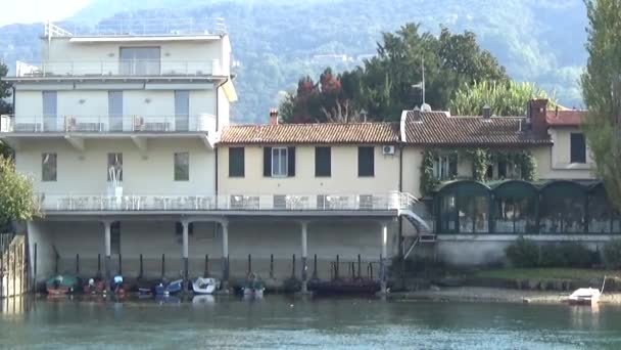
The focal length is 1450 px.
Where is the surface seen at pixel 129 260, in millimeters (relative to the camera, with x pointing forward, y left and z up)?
(69250, 8664, -4076)

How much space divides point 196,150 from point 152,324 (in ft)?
56.8

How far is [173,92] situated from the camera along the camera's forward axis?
69.7 meters

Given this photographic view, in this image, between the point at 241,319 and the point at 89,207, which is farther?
the point at 89,207

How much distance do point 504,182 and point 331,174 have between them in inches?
328

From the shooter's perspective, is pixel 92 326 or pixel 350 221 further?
pixel 350 221

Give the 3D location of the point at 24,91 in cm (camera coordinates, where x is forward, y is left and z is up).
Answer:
(6956, 1375, 400)

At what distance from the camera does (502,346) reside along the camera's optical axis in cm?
4803

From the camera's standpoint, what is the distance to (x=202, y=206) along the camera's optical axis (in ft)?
217

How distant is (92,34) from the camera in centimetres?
7106

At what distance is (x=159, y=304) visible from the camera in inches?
2405

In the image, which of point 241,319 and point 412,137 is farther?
point 412,137

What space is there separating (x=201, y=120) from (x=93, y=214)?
678 centimetres

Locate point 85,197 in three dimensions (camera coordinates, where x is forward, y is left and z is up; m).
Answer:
(66.81, 10.38, -1.01)

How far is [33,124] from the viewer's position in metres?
68.5

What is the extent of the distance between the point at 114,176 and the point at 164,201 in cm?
486

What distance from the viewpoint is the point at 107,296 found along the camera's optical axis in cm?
6425

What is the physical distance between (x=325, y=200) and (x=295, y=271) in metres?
4.54

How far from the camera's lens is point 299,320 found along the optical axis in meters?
54.6

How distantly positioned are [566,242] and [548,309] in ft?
29.8

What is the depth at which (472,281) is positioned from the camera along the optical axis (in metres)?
64.9
